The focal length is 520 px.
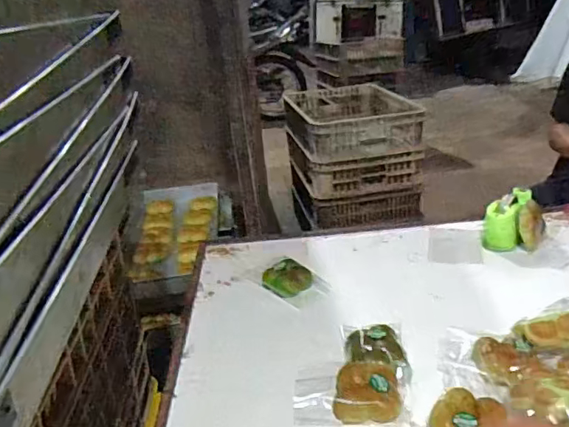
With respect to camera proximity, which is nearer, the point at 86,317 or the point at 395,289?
the point at 86,317

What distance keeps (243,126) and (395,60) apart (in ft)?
4.873

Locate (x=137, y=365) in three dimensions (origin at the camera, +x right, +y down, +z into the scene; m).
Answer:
(-0.254, 0.263, 0.903)

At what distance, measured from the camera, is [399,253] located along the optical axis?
1.359 meters

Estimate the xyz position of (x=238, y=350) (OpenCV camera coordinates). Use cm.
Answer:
(-9.4, 27.6, 104.9)

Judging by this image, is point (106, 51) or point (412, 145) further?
point (412, 145)

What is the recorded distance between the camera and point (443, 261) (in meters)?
1.324

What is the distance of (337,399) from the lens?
0.883 m

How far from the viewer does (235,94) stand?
161.2 cm

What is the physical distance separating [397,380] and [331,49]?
88.70 inches

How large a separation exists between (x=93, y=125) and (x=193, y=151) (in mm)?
1814

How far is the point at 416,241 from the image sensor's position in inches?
56.06

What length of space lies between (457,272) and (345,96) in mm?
1245

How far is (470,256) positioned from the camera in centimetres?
132.7

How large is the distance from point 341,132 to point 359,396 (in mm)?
1033

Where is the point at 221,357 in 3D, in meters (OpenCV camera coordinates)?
(-0.125, 0.286, 1.036)

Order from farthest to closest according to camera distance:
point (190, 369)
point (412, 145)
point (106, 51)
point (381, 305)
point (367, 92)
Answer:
point (367, 92)
point (412, 145)
point (381, 305)
point (190, 369)
point (106, 51)

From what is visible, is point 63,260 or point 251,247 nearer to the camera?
point 63,260

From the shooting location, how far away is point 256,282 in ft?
4.177

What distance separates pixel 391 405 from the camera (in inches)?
34.19

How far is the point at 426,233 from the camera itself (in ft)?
4.787

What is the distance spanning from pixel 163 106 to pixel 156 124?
0.090 metres

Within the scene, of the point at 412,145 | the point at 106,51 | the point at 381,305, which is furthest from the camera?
the point at 412,145
